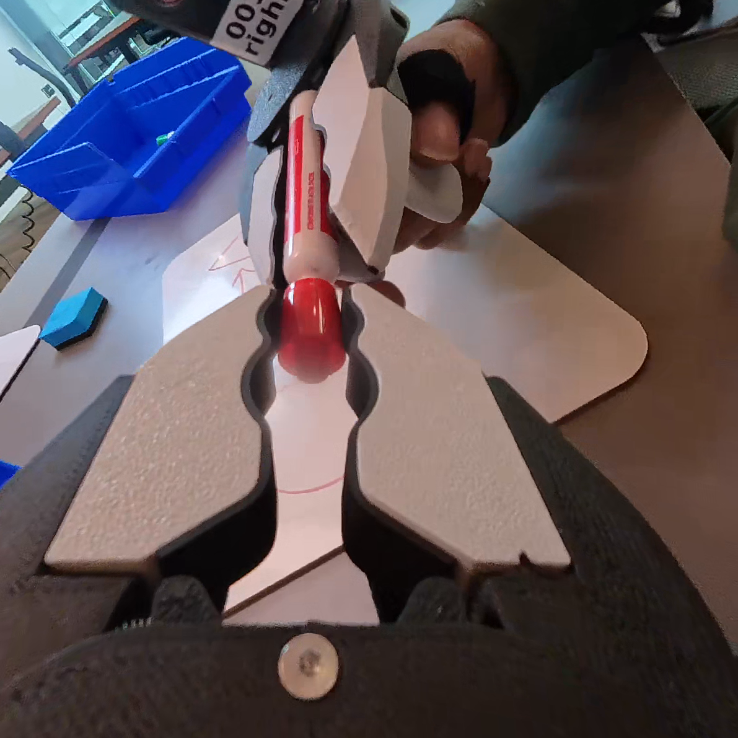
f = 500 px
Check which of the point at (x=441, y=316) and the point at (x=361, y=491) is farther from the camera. point at (x=441, y=316)
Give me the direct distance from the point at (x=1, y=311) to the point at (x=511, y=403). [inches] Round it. 28
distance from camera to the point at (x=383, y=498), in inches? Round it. 3
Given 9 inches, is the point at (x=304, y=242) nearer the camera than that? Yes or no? Yes.
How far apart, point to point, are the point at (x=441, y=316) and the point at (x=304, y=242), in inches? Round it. 5
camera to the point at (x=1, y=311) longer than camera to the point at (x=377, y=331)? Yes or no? Yes.
